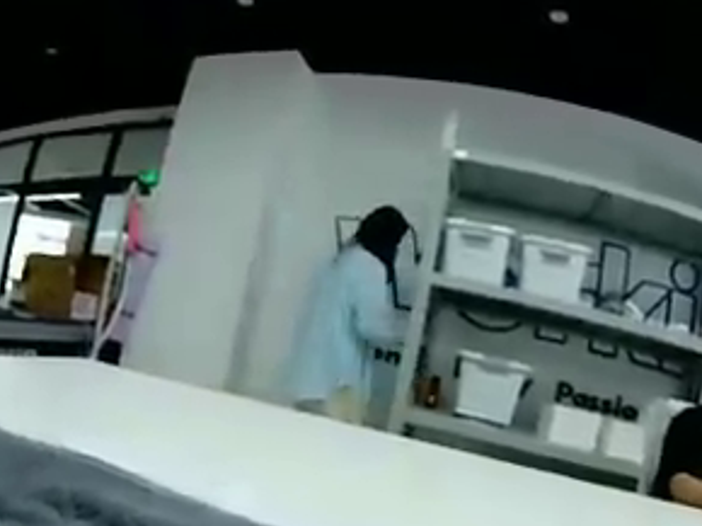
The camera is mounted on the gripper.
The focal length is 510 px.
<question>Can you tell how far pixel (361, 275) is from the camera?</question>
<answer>Its depth is about 224.7 cm.</answer>
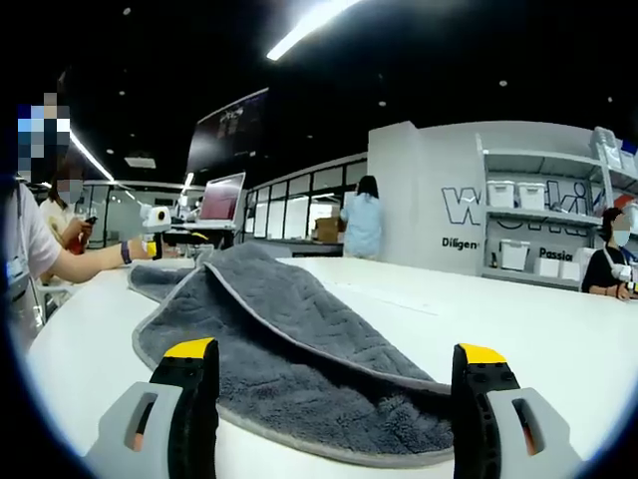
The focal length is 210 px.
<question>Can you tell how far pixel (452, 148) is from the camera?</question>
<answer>Its depth is about 221.1 cm.</answer>
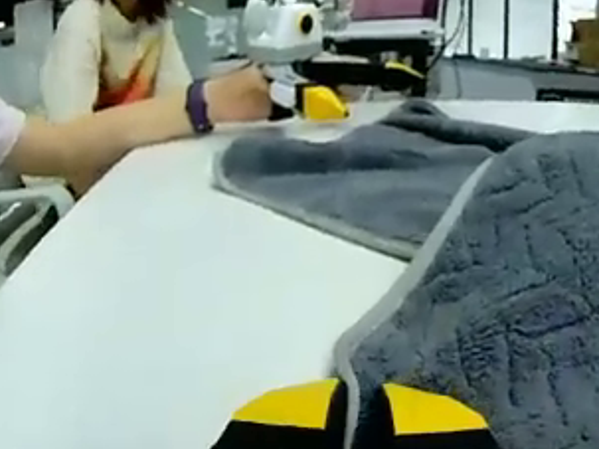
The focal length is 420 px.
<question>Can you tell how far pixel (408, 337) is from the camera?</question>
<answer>Its depth is about 13.4 cm.</answer>
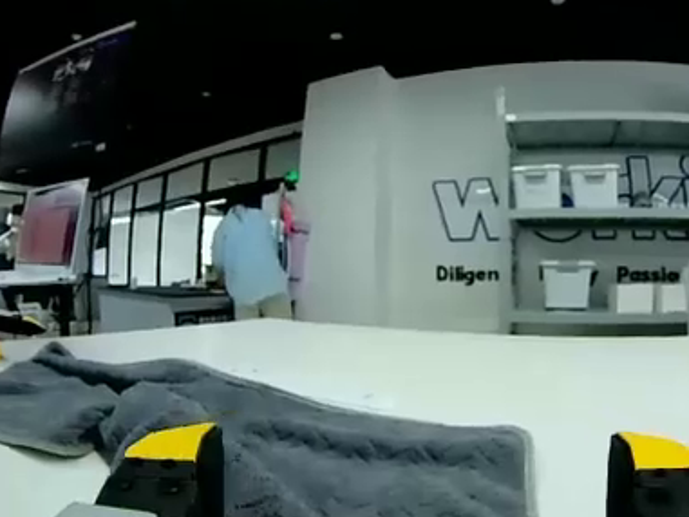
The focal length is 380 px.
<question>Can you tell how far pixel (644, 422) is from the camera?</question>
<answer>Its depth is about 27.0 cm.</answer>
